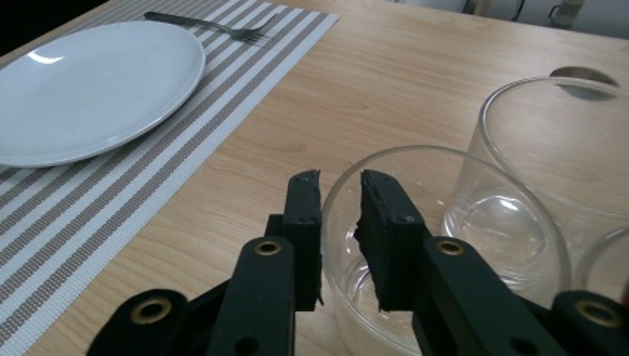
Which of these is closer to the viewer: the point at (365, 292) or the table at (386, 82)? the point at (365, 292)
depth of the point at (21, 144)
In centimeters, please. It's roughly 25.5 cm from the lens.
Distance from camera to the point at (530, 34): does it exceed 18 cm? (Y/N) Y
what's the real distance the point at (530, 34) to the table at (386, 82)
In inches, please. I get 6.4 in.
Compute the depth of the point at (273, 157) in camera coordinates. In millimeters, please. The camera is 236 mm from the point at (273, 157).
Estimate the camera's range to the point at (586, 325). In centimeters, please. The depth is 5.3 cm.
